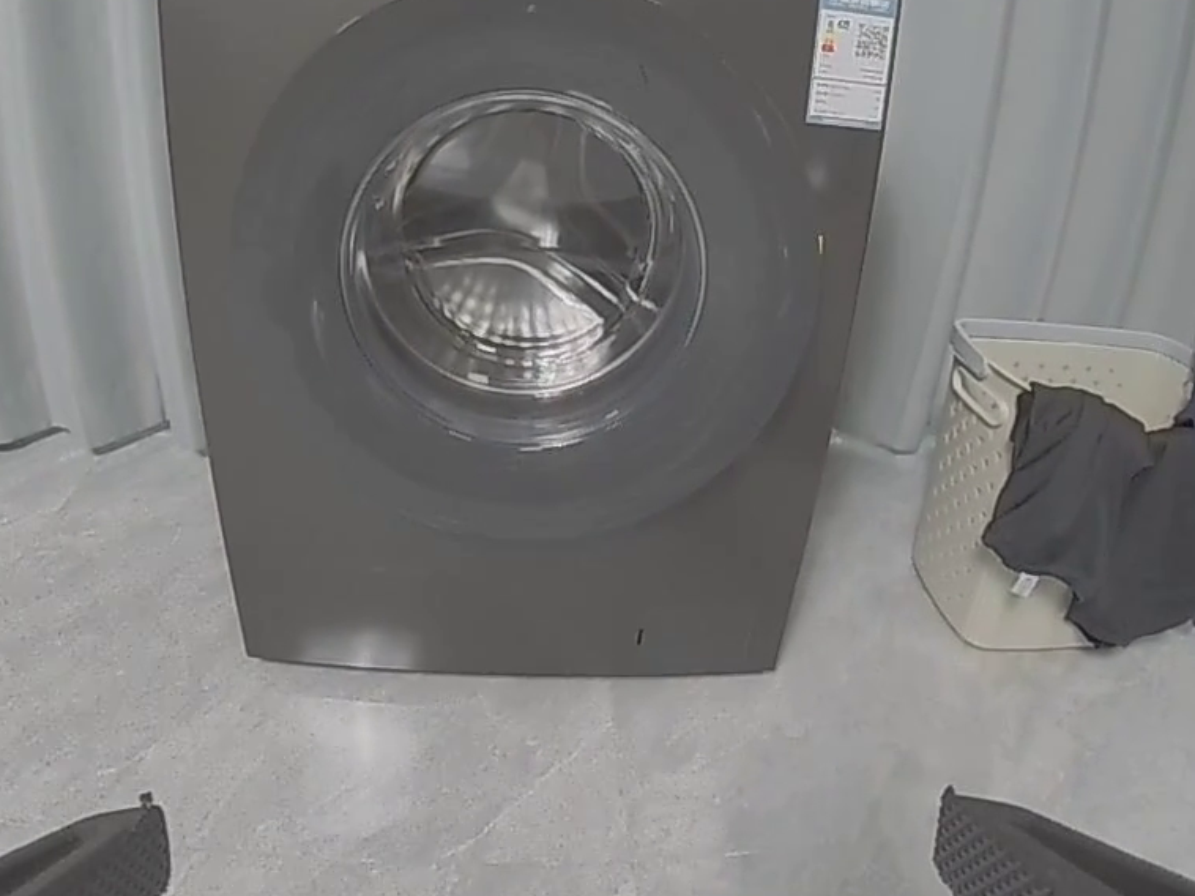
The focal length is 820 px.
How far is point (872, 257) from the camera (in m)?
1.288
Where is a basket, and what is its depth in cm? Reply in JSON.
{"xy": [1129, 368], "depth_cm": 100.1}
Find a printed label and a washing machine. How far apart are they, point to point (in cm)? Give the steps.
Printed label: at (856, 22), depth ~ 58.8 cm
Washing machine: at (530, 81), depth ~ 59.7 cm
Offset in the image plane ~ 26.4 cm
Depth offset = 59.7 - 58.8 = 0.9 cm
Distance = sqrt(offset in the image plane**2 + depth offset**2) = sqrt(26.4**2 + 0.9**2) = 26.4 cm
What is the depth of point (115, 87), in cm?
110.3
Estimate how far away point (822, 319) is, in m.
0.698
